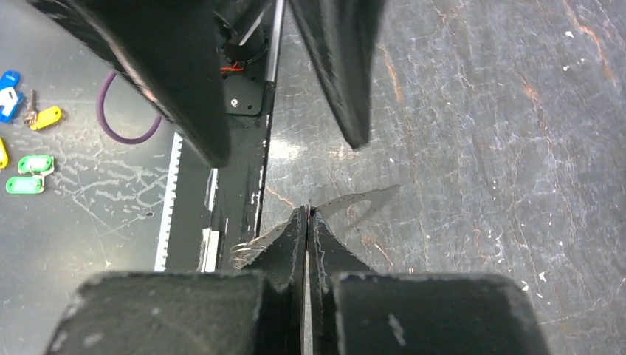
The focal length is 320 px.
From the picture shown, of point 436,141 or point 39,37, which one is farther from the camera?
point 39,37

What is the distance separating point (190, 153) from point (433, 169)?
318 millimetres

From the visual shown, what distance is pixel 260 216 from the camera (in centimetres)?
41.4

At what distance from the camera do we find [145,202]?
1.382ft

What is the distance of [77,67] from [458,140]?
1.760 feet

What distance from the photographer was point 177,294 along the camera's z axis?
32 mm

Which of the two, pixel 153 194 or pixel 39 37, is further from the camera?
pixel 39 37

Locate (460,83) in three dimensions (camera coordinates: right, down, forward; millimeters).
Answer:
(196, -124, 417)

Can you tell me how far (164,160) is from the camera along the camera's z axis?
0.427 meters

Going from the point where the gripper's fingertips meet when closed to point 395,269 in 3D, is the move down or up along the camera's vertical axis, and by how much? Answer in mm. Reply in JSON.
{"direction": "down", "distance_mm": 95}

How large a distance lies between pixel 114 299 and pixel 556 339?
492mm

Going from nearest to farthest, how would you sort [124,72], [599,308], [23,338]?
[124,72] < [599,308] < [23,338]

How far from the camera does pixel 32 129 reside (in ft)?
1.443

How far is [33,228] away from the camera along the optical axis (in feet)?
1.400

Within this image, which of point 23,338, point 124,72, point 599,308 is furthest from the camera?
point 23,338

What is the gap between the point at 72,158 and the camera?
1.429ft

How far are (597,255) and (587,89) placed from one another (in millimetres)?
208

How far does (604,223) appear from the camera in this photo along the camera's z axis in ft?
1.260

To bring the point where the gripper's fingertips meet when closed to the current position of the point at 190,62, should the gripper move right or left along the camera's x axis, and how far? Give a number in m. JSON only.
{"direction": "left", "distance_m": 0.047}

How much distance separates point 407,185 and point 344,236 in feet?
0.337

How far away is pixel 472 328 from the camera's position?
0.097 feet

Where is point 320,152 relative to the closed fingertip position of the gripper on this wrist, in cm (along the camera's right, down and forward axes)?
(1.3, -5.0, 26.8)

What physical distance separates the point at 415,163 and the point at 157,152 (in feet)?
1.123

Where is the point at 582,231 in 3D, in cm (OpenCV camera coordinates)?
(33.0, 6.4, 38.5)

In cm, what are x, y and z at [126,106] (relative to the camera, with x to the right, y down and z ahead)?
(-25.7, -10.0, 44.1)

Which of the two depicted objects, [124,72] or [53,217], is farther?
[53,217]

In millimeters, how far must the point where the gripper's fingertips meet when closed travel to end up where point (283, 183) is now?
269
